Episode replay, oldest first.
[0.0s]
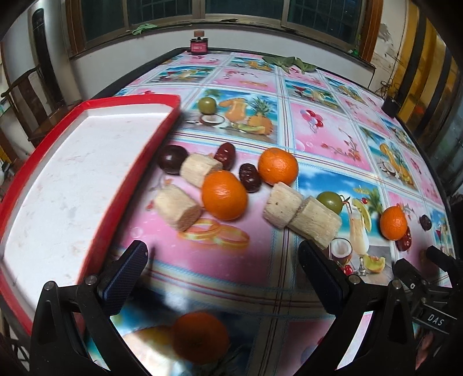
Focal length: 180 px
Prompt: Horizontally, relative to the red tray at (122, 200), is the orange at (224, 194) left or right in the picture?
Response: right

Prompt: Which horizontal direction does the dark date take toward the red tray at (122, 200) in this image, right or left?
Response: left

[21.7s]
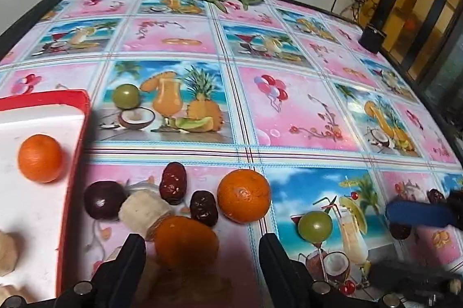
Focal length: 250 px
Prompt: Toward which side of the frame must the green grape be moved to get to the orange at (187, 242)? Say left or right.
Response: left

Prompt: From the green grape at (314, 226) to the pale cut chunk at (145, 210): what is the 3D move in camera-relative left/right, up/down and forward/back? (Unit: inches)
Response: left by 4.4 in, up by 0.6 in, back by 0.6 in

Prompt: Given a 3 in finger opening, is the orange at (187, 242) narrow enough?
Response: yes

